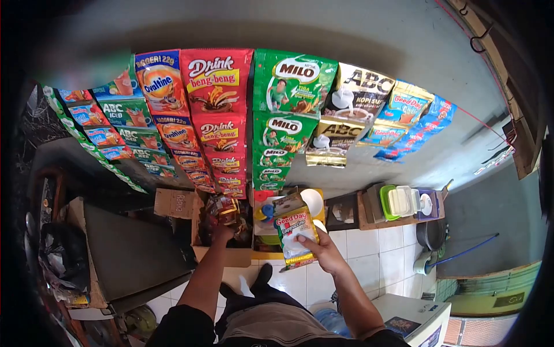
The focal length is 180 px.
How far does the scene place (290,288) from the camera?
4.418ft

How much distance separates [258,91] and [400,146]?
313 millimetres

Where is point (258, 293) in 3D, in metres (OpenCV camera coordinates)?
(-0.163, 0.807, 1.062)

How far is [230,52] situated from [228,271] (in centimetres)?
158.8

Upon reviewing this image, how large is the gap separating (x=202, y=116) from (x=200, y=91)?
56 mm

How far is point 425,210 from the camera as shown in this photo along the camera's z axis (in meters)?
1.171

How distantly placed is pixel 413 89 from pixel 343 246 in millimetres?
1594

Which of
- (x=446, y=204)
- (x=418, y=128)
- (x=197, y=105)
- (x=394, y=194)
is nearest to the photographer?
(x=197, y=105)

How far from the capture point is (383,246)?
1.537 m

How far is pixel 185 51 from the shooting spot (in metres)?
0.141

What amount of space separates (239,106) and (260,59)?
87mm

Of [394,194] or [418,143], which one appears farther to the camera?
[394,194]

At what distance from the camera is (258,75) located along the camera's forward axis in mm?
181

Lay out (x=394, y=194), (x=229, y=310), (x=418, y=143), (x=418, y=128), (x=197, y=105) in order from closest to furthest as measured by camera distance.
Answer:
(x=197, y=105), (x=418, y=128), (x=418, y=143), (x=229, y=310), (x=394, y=194)

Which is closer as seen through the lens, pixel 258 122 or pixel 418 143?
pixel 258 122

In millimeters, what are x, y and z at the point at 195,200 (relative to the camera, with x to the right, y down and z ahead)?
(-333, 84, 628)

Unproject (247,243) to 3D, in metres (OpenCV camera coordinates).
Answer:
(-0.154, 0.289, 0.748)

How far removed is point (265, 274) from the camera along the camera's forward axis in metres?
1.288

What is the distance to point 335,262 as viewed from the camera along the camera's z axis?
348mm

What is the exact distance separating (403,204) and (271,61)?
1.048 metres

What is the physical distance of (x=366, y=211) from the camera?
114.5 centimetres

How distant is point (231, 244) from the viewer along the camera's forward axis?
2.291ft
